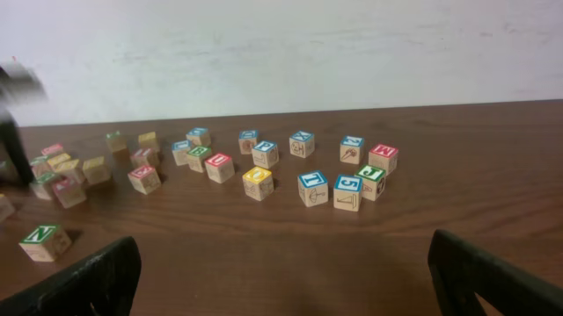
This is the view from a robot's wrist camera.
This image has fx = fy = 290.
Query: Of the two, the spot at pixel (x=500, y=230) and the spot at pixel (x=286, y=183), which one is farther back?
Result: The spot at pixel (x=286, y=183).
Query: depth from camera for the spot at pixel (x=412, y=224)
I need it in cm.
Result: Approx. 31.4 cm.
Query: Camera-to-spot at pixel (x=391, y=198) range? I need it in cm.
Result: Approx. 35.2 cm.
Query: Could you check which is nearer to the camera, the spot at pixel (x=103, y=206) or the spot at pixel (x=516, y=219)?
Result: The spot at pixel (x=516, y=219).
